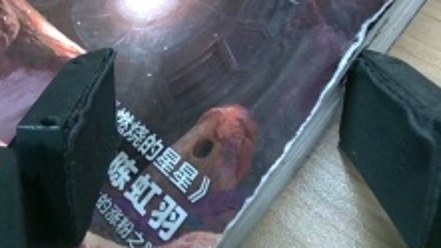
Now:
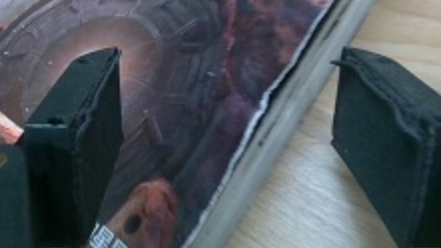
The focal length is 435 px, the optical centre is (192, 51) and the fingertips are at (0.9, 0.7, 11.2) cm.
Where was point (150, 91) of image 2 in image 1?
[220, 14]
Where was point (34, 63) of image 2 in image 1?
out of view
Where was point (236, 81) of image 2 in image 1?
[325, 10]
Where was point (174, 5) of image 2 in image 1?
out of view
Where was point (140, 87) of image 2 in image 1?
[208, 10]
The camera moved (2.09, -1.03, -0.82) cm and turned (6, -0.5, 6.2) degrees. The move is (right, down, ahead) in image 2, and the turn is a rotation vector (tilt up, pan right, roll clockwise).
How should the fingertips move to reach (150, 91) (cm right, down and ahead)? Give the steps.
In image 1: (220, 14)
Lens distortion: small
With the camera's turn undone = (220, 14) rotated by (-6, 0.5, -6.2) degrees = (222, 57)
Parallax in x = 222 − 150 = 72 px
Pixels from centre = 222 − 192 = 30 px
Depth = (focal length × move right − pixels from centre × move ahead) ÷ parallax = (435 × 2.09 − 30 × (-0.82)) ÷ 72 = (909.15 − (-24.6)) ÷ 72 = 933.75 ÷ 72 = 13.0 cm
Right of the camera = (x − centre x) × depth ÷ focal length = (150 − 192) × 13.0 ÷ 435 = -1.3 cm
Down from the camera = (y − centre y) × depth ÷ focal length = (91 − 51) × 13.0 ÷ 435 = 1.2 cm
Offset = (right, down, depth) − fingertips = (-1.3, 1.2, 13.0) − (0.9, 0.7, 11.2) = (-2.2, 0.5, 1.8) cm
If I closed now, would that point be between the fingertips? no
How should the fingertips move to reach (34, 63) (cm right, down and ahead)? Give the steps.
In image 1: out of view, so can't triangulate
Depth by eye ≈ 15.6 cm
Right of the camera = (x − centre x) × depth ÷ focal length = (34 − 192) × 15.6 ÷ 435 = -5.7 cm
Down from the camera = (y − centre y) × depth ÷ focal length = (63 − 51) × 15.6 ÷ 435 = 0.4 cm
Offset = (right, down, depth) − fingertips = (-5.7, 0.4, 15.6) − (0.9, 0.7, 11.2) = (-6.6, -0.3, 4.4) cm
If I closed now, would that point be between the fingertips? no
